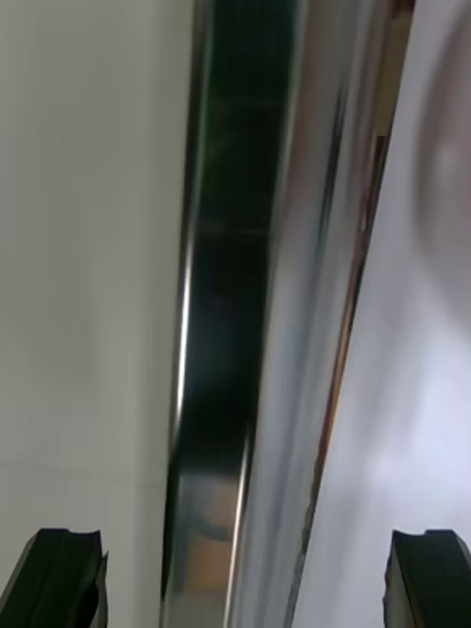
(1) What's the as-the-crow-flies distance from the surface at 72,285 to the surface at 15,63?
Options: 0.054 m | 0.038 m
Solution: 0.038 m
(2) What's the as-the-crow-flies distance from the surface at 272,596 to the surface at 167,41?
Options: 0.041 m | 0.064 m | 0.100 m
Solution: 0.100 m
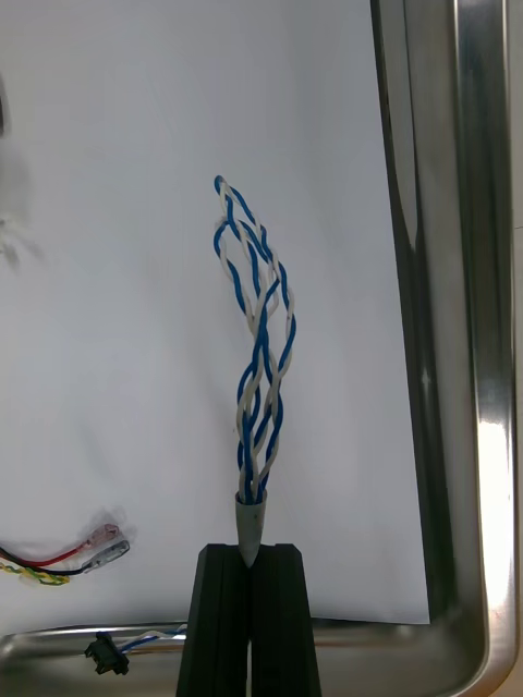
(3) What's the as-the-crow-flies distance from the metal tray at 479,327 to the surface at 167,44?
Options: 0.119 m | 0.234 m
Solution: 0.119 m
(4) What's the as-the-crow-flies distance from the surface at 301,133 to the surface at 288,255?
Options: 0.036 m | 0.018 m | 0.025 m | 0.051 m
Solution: 0.036 m
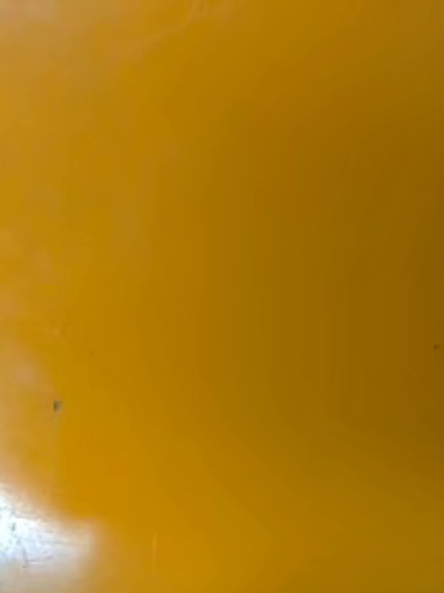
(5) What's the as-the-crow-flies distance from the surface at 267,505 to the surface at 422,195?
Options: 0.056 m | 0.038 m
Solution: 0.038 m
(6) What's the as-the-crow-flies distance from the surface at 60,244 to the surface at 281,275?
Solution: 0.021 m
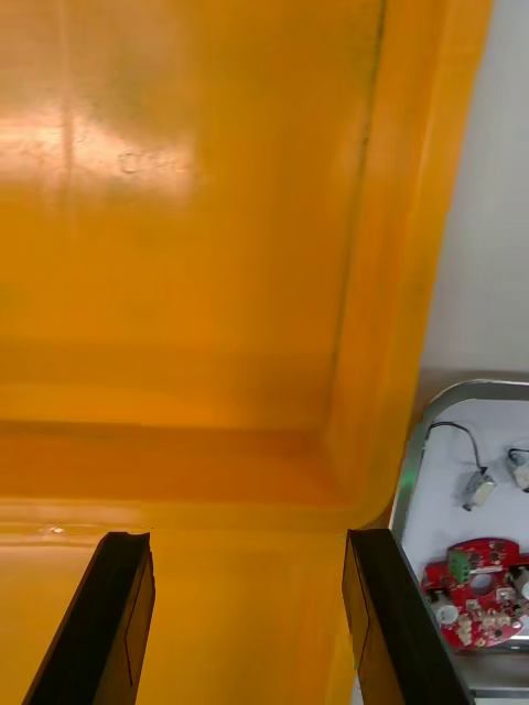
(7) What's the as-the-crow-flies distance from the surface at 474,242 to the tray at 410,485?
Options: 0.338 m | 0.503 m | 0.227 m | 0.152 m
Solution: 0.152 m
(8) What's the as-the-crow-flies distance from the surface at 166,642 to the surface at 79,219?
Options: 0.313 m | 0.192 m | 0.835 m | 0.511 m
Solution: 0.313 m
